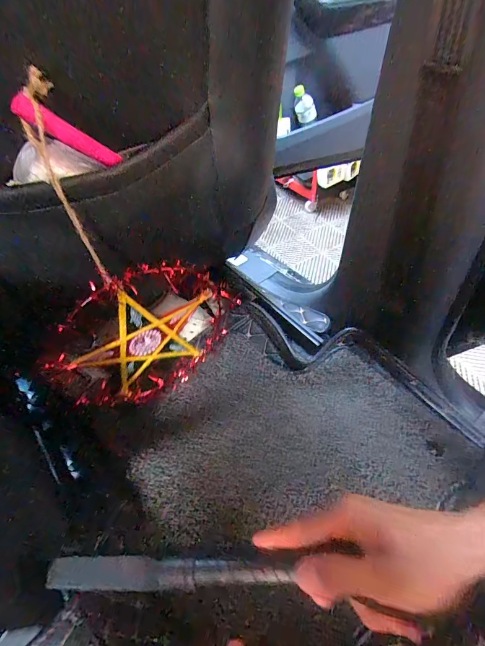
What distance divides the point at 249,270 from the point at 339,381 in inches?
17.06

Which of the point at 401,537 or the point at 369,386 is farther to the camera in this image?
the point at 369,386

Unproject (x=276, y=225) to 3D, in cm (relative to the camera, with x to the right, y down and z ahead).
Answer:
(19.7, -56.0, 200.4)

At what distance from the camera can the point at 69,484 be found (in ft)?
1.677

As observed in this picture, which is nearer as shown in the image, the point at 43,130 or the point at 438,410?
the point at 43,130

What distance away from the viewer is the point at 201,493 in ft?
1.784

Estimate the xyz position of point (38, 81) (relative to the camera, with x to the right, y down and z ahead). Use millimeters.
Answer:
(-158, -187, 274)

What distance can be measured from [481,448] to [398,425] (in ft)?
0.410

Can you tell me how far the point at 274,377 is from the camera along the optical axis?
64.9 cm

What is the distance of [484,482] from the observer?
1.681ft

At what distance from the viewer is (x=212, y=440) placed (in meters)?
0.596

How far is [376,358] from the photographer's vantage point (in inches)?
25.00

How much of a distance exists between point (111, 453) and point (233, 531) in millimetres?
220

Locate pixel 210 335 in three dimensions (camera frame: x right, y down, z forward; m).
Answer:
(-0.061, 0.024, 0.693)

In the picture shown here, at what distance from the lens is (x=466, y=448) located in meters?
0.551

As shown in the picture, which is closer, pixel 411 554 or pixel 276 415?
pixel 411 554

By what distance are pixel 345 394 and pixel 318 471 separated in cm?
14.0

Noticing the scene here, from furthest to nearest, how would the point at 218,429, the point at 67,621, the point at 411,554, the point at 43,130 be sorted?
the point at 218,429
the point at 67,621
the point at 43,130
the point at 411,554

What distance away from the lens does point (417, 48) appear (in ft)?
0.922

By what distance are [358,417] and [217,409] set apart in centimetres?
24.5

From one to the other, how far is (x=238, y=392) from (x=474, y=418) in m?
0.403

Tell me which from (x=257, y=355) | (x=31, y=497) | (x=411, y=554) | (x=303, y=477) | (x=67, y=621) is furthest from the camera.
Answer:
(x=257, y=355)

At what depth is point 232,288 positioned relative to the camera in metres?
0.698
